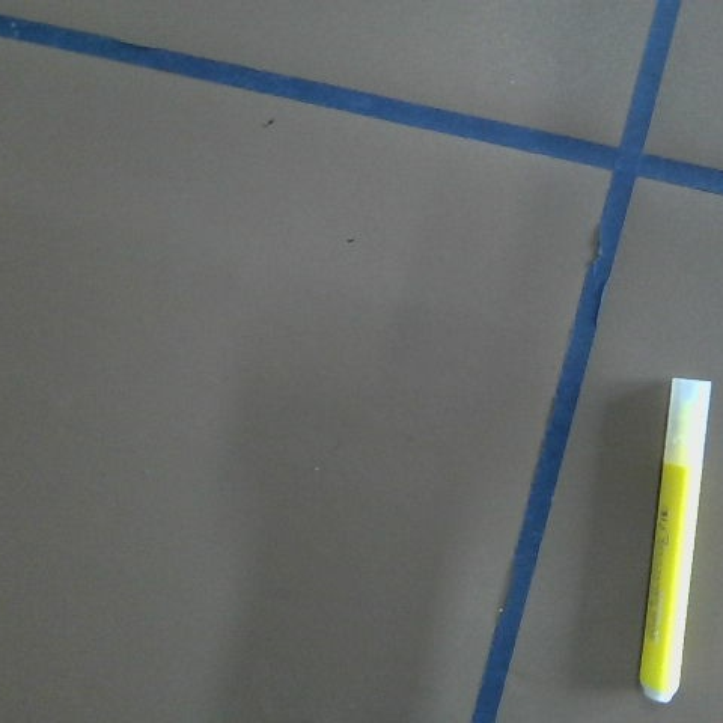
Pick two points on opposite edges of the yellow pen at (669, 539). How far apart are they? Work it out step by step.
Real size: about 1.5 cm
Edges: (655, 538), (693, 542)
Size in the image = sqrt((693 - 655)^2 + (542 - 538)^2) = 38 px
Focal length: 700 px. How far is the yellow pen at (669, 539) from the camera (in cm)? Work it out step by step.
Depth = focal length * real size / size in the image = 700 * 1.5 / 38 = 27.6 cm
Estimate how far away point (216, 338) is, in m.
0.317
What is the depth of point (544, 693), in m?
0.305
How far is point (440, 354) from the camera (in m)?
0.309
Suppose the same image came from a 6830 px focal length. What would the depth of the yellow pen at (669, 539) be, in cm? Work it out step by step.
Depth = focal length * real size / size in the image = 6830 * 1.5 / 38 = 269.6 cm
